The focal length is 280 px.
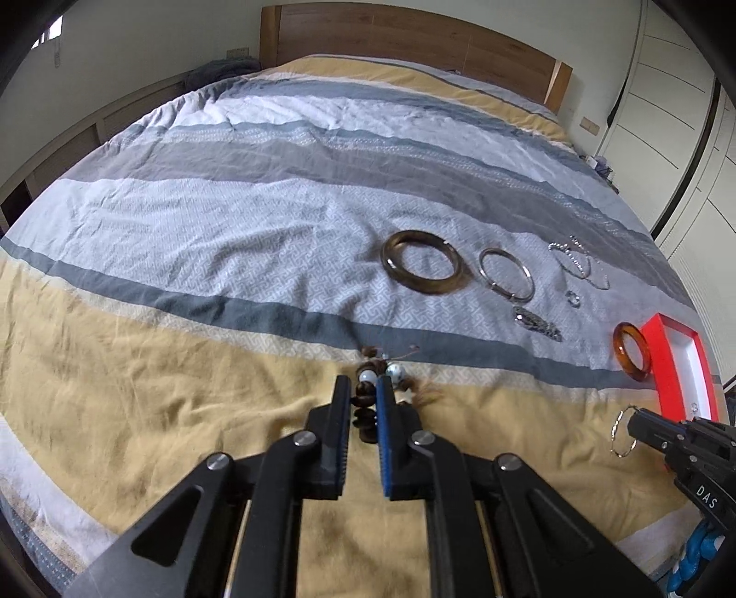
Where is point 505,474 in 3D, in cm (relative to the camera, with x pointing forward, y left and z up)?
(5.8, -3.7, -4.2)

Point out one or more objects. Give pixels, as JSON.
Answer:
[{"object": "dark beaded bracelet", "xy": [364, 405]}]

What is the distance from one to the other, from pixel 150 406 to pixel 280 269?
14.5 centimetres

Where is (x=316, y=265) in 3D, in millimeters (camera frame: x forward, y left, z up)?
(226, 39, 36)

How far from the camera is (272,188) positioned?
0.293 metres

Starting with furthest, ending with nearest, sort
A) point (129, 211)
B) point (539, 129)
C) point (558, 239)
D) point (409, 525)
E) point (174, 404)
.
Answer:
point (539, 129) > point (558, 239) > point (129, 211) > point (174, 404) > point (409, 525)

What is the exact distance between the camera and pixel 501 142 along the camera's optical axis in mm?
609

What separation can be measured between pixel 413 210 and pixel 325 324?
17.3 cm

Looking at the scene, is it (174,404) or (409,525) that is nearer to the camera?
(409,525)

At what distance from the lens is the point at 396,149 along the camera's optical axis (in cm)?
41.9

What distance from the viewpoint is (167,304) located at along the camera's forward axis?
0.186m

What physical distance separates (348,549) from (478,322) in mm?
185

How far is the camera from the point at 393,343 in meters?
0.194

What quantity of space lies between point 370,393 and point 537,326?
18.8cm

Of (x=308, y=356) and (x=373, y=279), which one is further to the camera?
(x=373, y=279)

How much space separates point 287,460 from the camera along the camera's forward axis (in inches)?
2.51

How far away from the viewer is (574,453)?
0.504 feet

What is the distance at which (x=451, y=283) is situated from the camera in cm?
23.2
